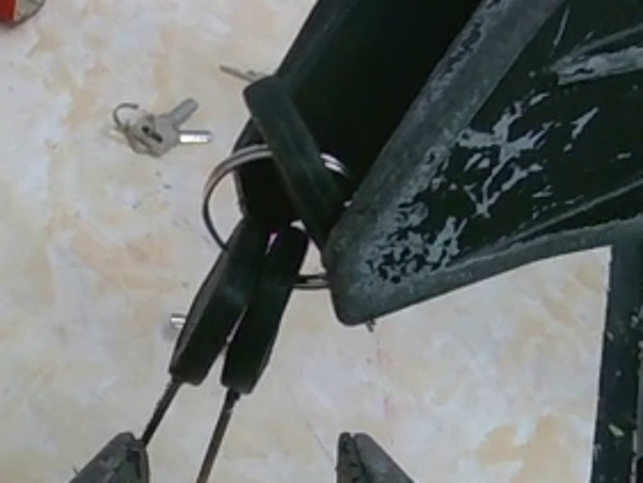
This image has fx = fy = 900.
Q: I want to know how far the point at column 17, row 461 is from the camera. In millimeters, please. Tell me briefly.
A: 275 millimetres or so.
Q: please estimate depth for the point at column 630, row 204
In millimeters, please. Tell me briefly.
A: Around 118 millimetres.
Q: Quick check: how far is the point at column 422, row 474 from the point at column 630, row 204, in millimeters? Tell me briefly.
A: About 241 millimetres.
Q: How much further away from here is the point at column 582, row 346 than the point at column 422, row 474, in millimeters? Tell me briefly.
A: Just about 93 millimetres.
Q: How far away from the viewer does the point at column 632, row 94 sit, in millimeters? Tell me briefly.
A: The point at column 632, row 94 sits about 111 millimetres away.
